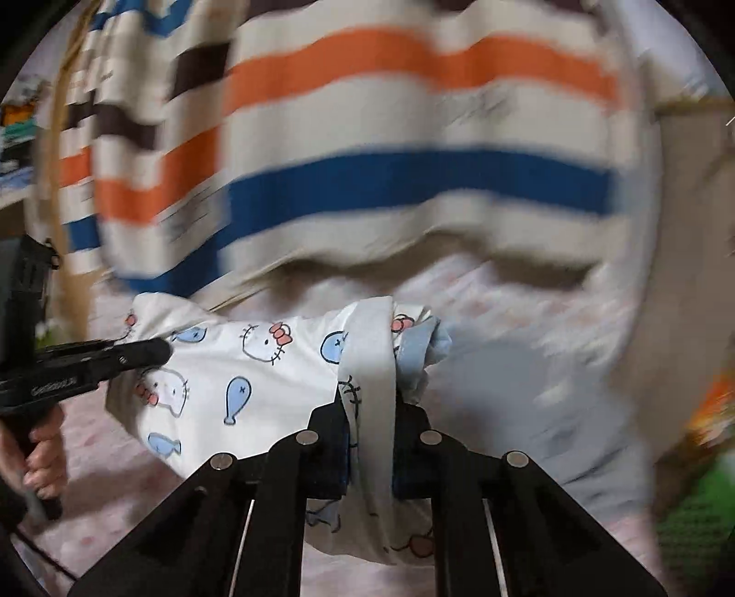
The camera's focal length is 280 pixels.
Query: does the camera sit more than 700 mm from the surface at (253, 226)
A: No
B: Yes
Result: A
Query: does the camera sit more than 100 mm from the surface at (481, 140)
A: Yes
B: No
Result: A
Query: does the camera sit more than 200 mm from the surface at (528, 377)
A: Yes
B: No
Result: A
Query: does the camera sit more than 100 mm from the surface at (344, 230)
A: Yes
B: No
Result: A
